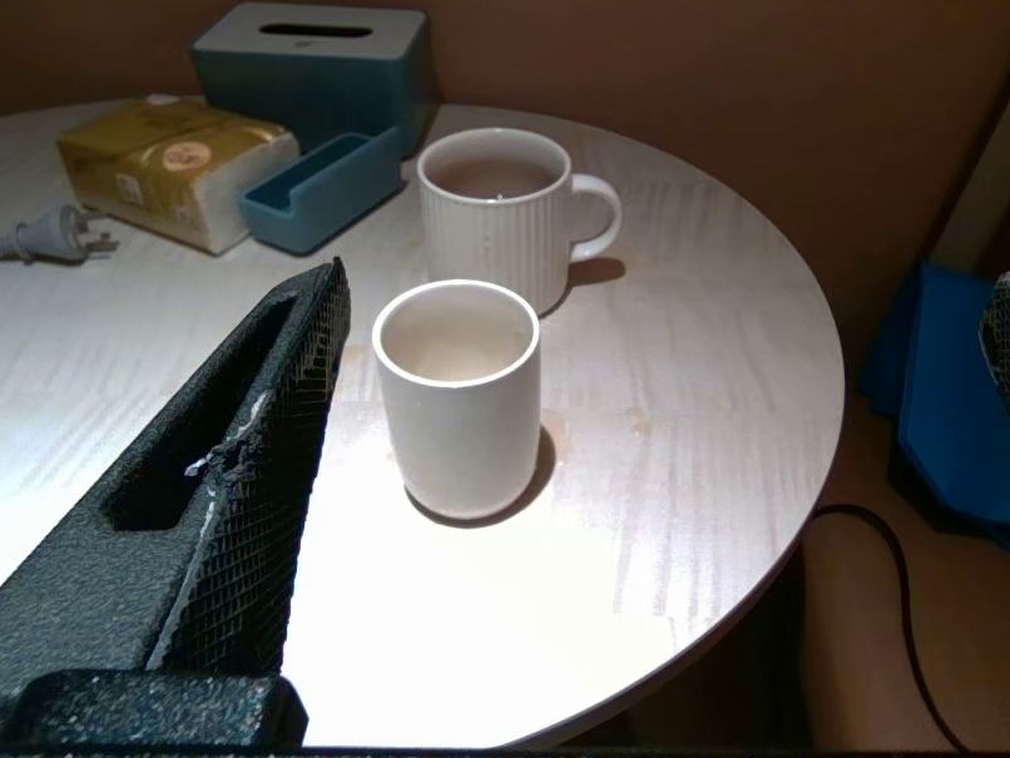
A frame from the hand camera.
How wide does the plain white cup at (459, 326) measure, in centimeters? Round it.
7 cm
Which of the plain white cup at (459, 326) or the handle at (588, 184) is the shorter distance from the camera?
the plain white cup
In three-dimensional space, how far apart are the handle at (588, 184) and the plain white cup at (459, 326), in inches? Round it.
6 in
